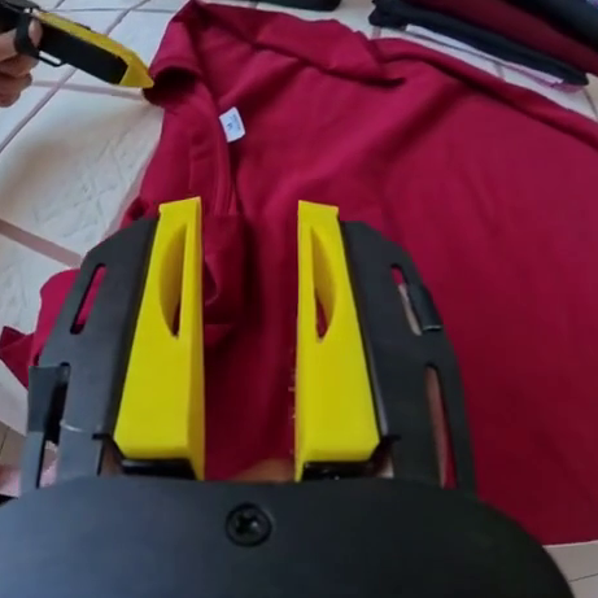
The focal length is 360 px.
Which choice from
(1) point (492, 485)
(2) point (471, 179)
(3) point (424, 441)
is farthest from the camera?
(2) point (471, 179)

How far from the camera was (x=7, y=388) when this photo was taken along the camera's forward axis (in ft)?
0.78

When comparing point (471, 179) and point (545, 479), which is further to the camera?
point (471, 179)

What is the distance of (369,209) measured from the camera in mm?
287

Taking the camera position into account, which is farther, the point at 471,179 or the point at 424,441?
the point at 471,179

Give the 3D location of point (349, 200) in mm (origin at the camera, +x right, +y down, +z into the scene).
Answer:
(42, -79, 289)

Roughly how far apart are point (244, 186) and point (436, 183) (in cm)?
17.3

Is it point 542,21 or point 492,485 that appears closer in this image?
point 492,485

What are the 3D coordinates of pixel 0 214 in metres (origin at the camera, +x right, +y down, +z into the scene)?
(-0.278, -0.072, 0.260)

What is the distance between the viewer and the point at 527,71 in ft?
1.36

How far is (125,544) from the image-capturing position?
43mm

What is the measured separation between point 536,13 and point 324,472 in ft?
1.89

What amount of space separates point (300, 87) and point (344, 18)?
0.695 feet

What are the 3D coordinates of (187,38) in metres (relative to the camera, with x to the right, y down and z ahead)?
(-0.122, -0.295, 0.332)

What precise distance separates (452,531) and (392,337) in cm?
4.3

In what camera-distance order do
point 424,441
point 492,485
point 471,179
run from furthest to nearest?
point 471,179, point 492,485, point 424,441

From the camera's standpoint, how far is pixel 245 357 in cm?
24.2

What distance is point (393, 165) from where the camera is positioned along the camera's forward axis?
311 millimetres

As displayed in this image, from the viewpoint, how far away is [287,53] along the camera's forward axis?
0.36 m

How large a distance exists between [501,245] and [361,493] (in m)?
0.30

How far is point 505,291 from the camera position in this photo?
0.915 feet

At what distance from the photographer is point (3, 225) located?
0.846 ft

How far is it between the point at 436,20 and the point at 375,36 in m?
0.09
